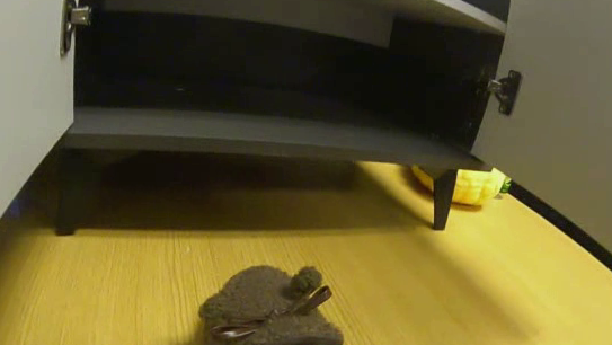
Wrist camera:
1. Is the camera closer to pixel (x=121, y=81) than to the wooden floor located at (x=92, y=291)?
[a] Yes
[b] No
b
